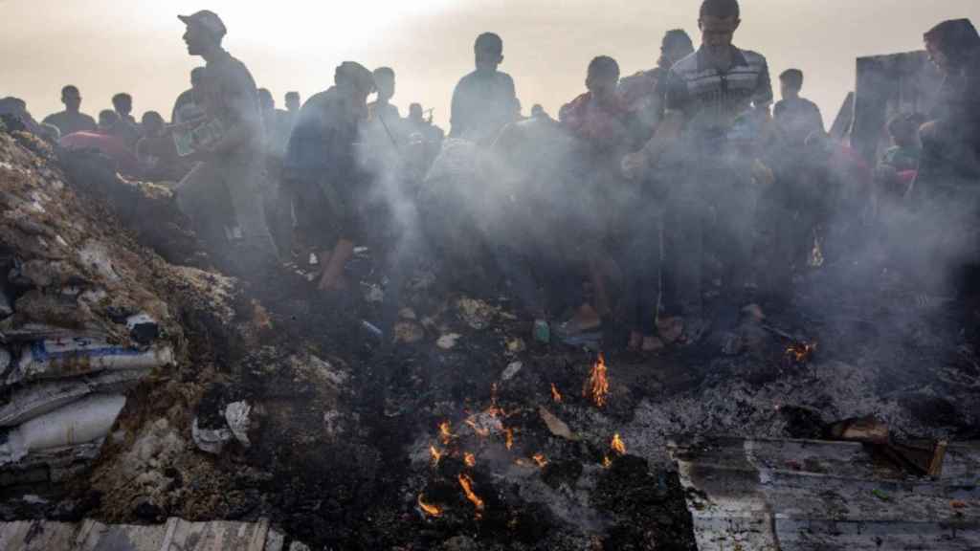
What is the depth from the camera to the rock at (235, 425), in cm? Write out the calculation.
Edges: (244, 400), (242, 445)
Real span parallel to the image plane ≈ 27.9 cm
Apparent span = √((244 - 242)² + (445 - 400)²) = 45 px
Focal length ≈ 580 px
Depth = focal length · real span / apparent span = 580 · 27.9 / 45 = 359.6 cm
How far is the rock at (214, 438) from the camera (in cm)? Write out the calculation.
Edges: (190, 428), (232, 438)
Real span parallel to the image plane ≈ 25.8 cm
Apparent span = √((232 - 190)² + (438 - 428)²) = 43 px
Depth = focal length · real span / apparent span = 580 · 25.8 / 43 = 348.0 cm
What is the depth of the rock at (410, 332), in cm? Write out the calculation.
Edges: (393, 332), (423, 332)
Real span parallel to the image plane ≈ 26.6 cm
Apparent span = 423 - 393 = 30 px
Depth = focal length · real span / apparent span = 580 · 26.6 / 30 = 514.3 cm
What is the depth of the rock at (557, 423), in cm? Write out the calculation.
Edges: (539, 406), (574, 440)
Real span parallel to the image plane ≈ 33.0 cm
Apparent span = √((574 - 539)² + (440 - 406)²) = 49 px
Depth = focal length · real span / apparent span = 580 · 33.0 / 49 = 390.6 cm
